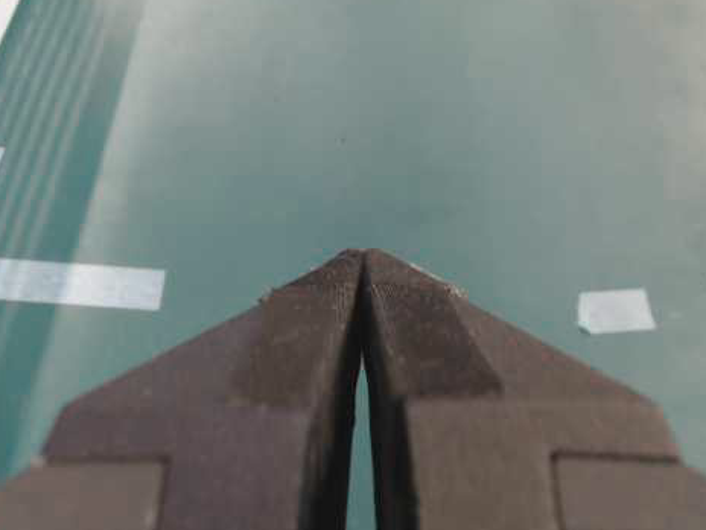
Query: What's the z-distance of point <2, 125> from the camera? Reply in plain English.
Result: That's 36.6 cm.
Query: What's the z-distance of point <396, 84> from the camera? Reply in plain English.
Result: That's 40.5 cm.
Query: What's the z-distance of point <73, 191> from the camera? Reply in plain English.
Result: That's 34.7 cm.
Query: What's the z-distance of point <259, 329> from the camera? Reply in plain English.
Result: That's 10.9 cm.
